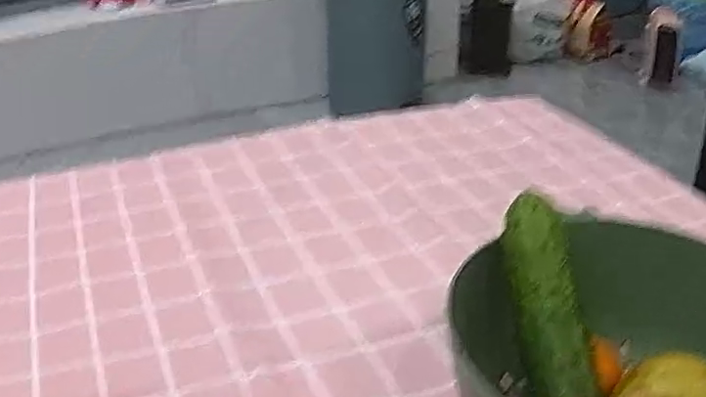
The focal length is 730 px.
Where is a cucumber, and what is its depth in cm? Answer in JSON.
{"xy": [557, 350], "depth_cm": 32.6}
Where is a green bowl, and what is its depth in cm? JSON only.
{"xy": [655, 288], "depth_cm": 39.0}
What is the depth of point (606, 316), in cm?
40.4
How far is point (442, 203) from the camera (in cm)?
57.4
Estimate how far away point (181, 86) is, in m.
1.741
